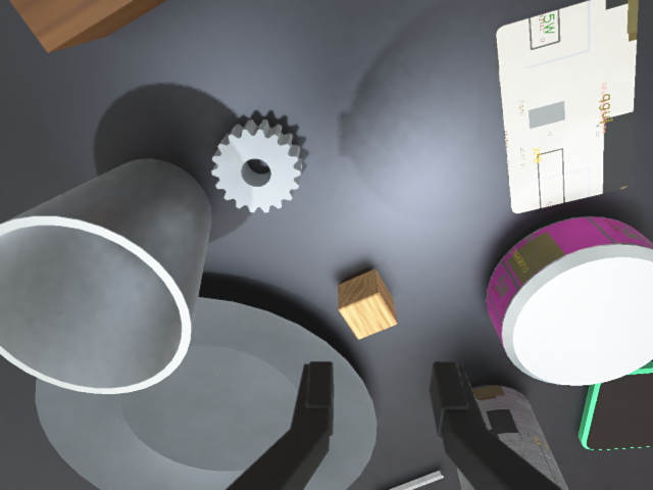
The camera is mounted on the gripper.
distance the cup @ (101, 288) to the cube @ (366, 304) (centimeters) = 12.3
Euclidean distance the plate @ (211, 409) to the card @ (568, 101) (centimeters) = 26.2
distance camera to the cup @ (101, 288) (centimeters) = 20.9
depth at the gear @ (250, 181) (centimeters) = 20.8
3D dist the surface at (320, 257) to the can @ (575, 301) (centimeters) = 12.2
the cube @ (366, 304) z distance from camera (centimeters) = 22.8
